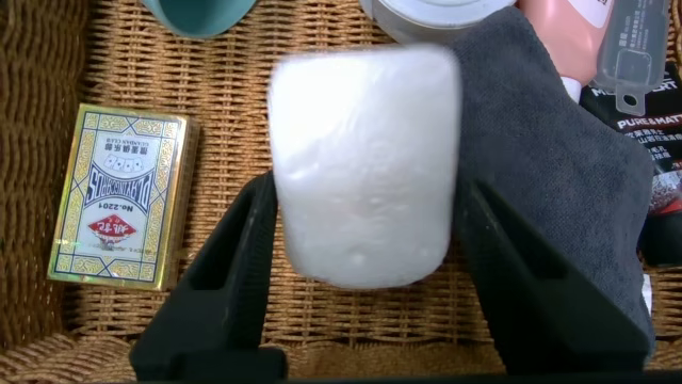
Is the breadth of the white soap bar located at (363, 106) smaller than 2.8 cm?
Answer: no
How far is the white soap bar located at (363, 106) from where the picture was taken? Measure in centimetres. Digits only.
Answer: 9.2
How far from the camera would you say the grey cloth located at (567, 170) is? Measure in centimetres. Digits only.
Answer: 15.4
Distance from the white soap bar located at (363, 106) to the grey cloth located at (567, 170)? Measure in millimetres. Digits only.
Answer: 116
